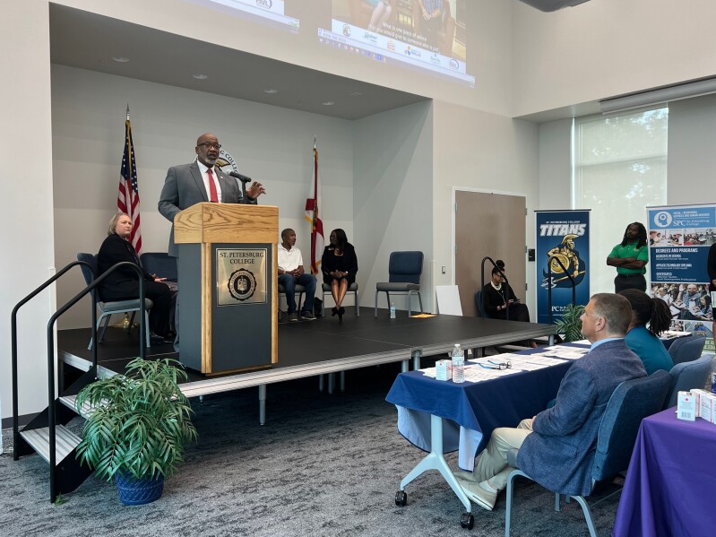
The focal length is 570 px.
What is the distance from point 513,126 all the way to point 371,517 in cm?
754

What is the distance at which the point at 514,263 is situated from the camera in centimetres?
908

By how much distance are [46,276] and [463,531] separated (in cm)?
346

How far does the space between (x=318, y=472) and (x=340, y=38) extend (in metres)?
4.97

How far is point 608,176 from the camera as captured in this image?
28.6 ft

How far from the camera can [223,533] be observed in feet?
8.40

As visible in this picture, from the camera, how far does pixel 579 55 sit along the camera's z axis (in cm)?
816

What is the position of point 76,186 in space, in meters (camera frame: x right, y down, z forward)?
(-3.09, -0.89, 6.23)

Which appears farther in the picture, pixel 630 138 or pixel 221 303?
pixel 630 138

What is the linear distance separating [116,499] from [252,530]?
0.83m

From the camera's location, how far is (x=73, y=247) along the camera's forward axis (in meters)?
6.22

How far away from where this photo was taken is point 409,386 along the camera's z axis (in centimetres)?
288

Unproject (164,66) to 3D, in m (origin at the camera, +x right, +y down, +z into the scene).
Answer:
(-2.11, -2.19, 6.20)

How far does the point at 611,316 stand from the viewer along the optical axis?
7.73 ft

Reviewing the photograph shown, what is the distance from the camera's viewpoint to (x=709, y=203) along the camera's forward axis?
282 inches

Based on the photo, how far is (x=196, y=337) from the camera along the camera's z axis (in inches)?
139

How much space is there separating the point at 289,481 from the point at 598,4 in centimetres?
775

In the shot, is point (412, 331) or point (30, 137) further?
point (412, 331)

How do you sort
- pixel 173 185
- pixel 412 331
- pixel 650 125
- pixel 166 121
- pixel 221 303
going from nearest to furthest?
pixel 221 303, pixel 173 185, pixel 412 331, pixel 166 121, pixel 650 125

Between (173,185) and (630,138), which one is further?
(630,138)

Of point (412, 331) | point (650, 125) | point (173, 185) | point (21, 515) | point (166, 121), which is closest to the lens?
point (21, 515)

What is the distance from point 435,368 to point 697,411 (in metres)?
1.19

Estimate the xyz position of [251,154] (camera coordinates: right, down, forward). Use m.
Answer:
(-1.44, -1.54, 7.74)
